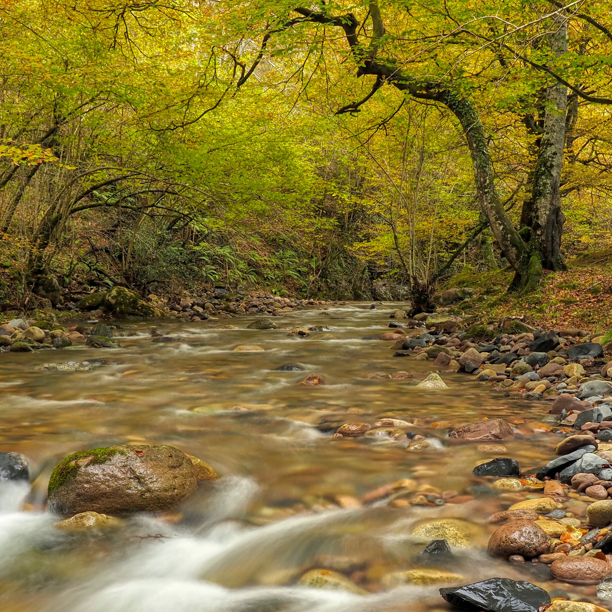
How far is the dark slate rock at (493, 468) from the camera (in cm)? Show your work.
Opposite edges: (473, 469), (519, 467)
Actual size ~ 37.0 cm
Size in the image = sqrt((519 - 473)**2 + (469 - 467)**2) = 46 px
Focal length ~ 700 px
Distance from the camera = focal length * actual size / size in the image = 700 * 37.0 / 46 = 563.0 cm
